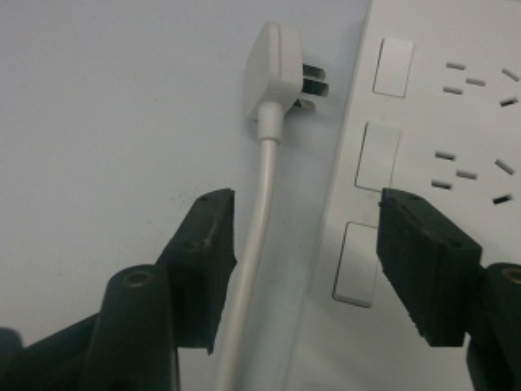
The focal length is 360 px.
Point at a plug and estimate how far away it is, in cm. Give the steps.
Position in the image: (280, 77)
Endpoints: (272, 24), (288, 110)
Apparent size = √((288 − 272)² + (110 − 24)²) = 87 px
Actual size ≈ 3.7 cm
Distance from the camera = focal length × actual size / apparent size = 360 × 3.7 / 87 = 15.3 cm
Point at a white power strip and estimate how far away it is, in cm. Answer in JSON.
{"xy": [450, 131], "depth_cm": 14.5}
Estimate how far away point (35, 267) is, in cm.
16.2
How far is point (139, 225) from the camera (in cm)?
16.6
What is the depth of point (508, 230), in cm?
13.1
